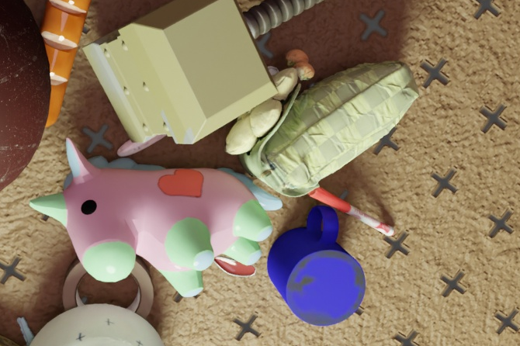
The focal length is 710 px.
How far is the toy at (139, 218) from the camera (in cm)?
69.1
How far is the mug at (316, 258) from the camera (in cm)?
72.7
